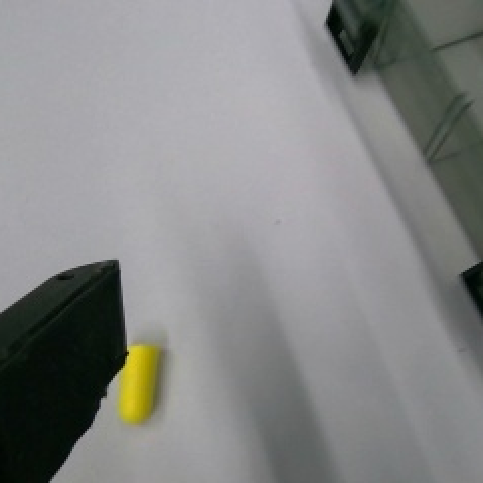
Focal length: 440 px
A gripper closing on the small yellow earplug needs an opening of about 10mm.
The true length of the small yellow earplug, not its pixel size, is 25mm.
